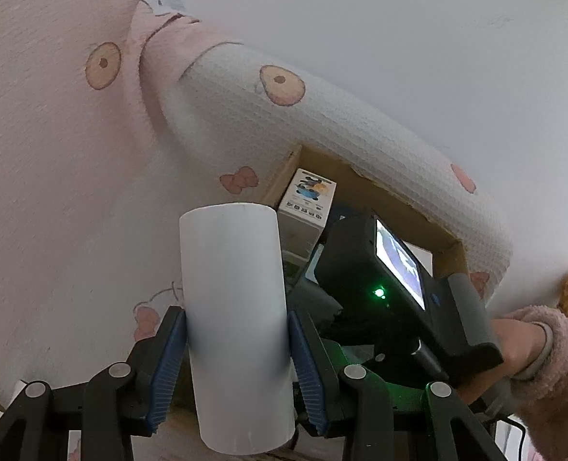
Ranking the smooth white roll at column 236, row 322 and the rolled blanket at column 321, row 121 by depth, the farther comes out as the rolled blanket.
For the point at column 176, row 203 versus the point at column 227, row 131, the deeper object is the point at column 176, row 203.
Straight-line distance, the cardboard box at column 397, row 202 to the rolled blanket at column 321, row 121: 12.4 cm.
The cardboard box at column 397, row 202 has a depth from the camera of 32.2 cm.
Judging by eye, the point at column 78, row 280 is 29.4 cm from the camera.
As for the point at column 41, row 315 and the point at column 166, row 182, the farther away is the point at column 166, row 182.
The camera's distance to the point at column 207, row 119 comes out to 31.7 cm.
